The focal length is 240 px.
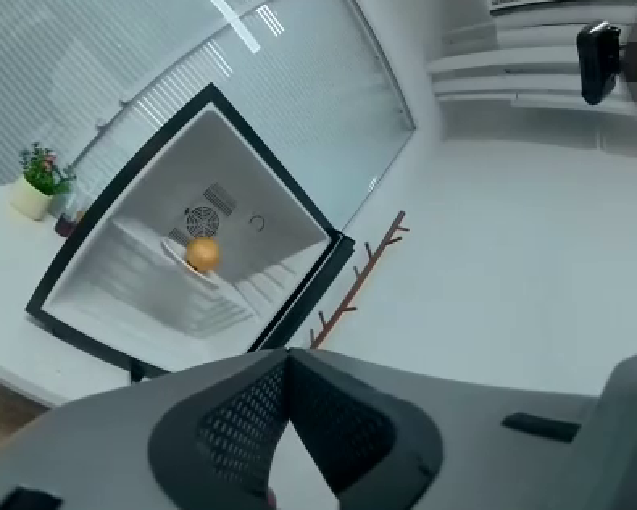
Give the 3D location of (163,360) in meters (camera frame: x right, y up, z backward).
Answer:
(-0.278, -0.203, -0.385)

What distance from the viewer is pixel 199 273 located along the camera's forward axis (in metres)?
0.423

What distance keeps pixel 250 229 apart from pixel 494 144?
162.9cm

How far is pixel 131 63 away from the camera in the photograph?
0.478 meters

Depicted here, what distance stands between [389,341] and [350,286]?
0.319 m

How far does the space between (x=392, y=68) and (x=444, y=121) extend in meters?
0.666

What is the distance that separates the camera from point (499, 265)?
3.184 ft

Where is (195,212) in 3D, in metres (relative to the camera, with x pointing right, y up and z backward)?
(-0.283, 0.095, -0.512)

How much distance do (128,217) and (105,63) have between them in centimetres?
56.7

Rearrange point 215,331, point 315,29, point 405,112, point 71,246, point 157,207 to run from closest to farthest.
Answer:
point 71,246 < point 157,207 < point 215,331 < point 315,29 < point 405,112

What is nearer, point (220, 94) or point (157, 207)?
point (220, 94)

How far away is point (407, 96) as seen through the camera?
1220 millimetres

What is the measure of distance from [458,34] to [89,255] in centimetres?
235.1

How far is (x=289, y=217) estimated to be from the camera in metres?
0.543

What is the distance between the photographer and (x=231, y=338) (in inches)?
20.36

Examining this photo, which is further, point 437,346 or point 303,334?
point 303,334

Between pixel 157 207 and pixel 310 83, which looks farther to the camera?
pixel 310 83

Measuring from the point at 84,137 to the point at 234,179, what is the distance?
1.705ft

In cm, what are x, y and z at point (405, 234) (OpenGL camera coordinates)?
(48.0, 10.5, -131.1)

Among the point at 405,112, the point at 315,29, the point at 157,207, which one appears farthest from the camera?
the point at 405,112

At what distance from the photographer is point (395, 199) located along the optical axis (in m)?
1.416

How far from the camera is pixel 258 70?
738 mm

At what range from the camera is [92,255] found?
39.2 cm
